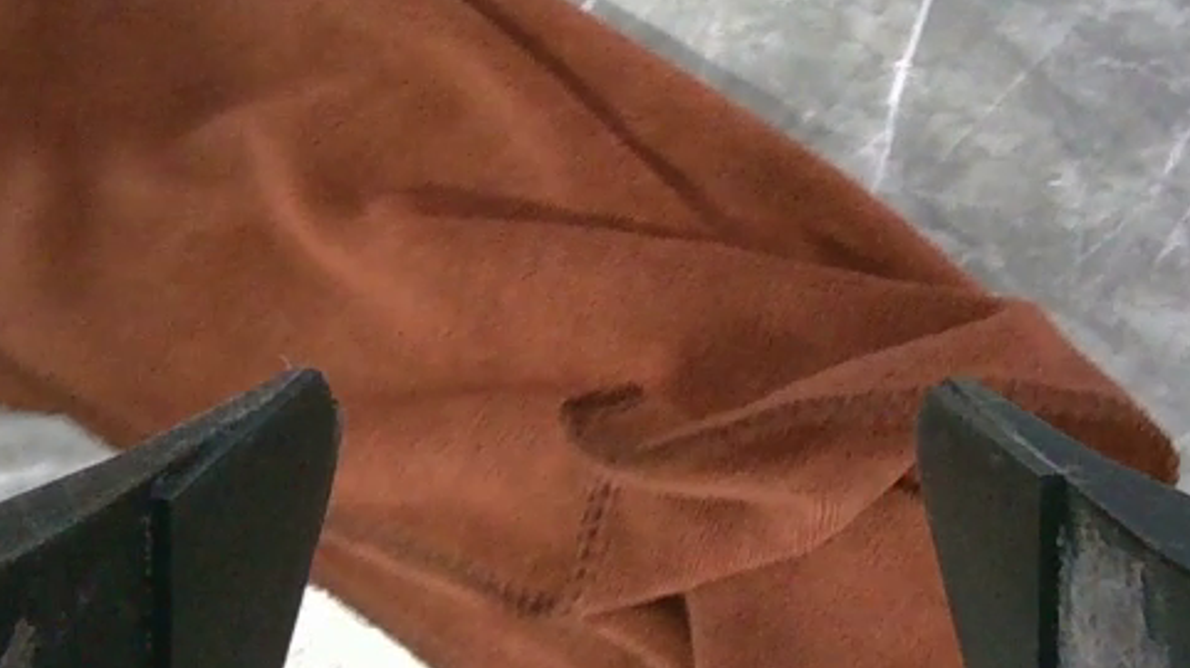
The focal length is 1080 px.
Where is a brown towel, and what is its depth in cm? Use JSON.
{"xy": [293, 147], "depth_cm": 24.9}
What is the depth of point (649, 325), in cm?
23.8
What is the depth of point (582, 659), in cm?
25.1
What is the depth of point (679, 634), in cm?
24.1
